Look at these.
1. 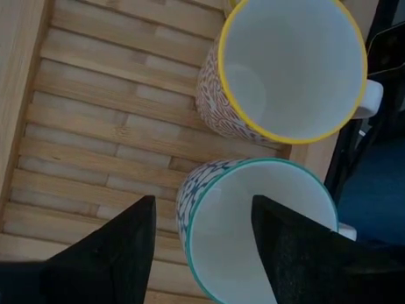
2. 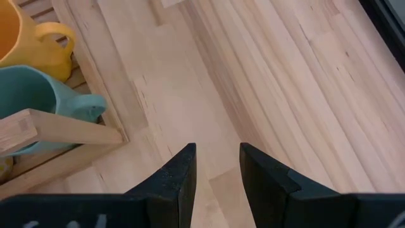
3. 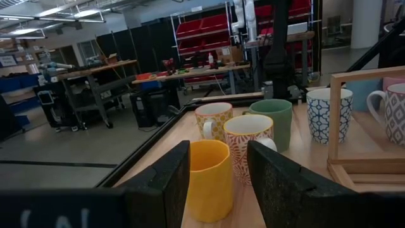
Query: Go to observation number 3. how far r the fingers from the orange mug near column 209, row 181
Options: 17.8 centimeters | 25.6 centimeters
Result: 17.8 centimeters
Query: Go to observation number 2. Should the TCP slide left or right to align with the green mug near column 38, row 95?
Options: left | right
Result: left
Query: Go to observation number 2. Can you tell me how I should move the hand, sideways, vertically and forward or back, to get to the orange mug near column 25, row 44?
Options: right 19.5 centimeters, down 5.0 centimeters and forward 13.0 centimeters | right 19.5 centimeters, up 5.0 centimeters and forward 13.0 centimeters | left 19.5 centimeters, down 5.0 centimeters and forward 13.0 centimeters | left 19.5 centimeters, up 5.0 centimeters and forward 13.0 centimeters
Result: left 19.5 centimeters, up 5.0 centimeters and forward 13.0 centimeters
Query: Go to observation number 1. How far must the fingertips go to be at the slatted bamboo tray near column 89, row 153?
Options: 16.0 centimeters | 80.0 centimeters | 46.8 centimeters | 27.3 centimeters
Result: 16.0 centimeters
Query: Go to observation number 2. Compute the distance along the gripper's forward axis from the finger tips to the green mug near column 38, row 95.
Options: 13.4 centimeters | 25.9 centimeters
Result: 13.4 centimeters
